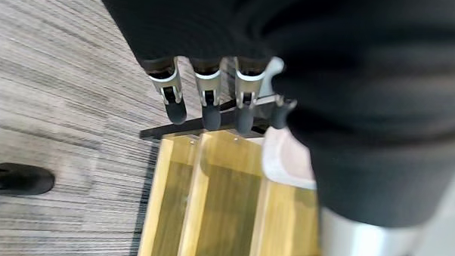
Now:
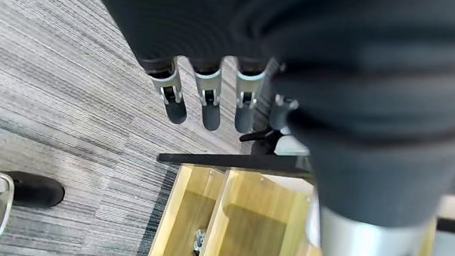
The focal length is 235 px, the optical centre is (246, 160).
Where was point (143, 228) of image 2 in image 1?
[138, 202]
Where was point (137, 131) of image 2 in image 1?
[114, 111]
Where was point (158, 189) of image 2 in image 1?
[145, 164]
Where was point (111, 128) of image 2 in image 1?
[88, 111]
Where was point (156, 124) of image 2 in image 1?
[132, 103]
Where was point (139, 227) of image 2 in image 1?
[133, 202]
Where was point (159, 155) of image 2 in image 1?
[141, 132]
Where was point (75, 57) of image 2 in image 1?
[40, 45]
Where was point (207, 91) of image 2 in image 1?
on the gripper
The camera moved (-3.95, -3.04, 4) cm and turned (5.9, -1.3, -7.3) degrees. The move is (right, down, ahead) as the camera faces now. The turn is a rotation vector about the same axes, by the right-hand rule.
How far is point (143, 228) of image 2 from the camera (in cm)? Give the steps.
In image 1: (138, 202)
Lens distortion: small
Corrected for the turn = (138, 202) rotated by (-5.9, 1.3, 7.3) degrees = (136, 213)
Disparity in y = 213 - 228 = -15 px
Pixels from centre = 213 - 160 = 53 px
Depth = (focal length × move down - pixels from centre × move ahead) / disparity = (235 × (-3.04) - 53 × 4) / (-15) = (-714.4 - 212) / (-15) = -926.4 / (-15) = 61.8 cm
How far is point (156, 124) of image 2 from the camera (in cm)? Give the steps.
In image 1: (132, 103)
Lens distortion: small
Corrected for the turn = (132, 103) rotated by (-5.9, 1.3, 7.3) degrees = (147, 115)
Disparity in x = 147 - 156 = -9 px, too small to triangulate
Depth ≈ 63.1 cm
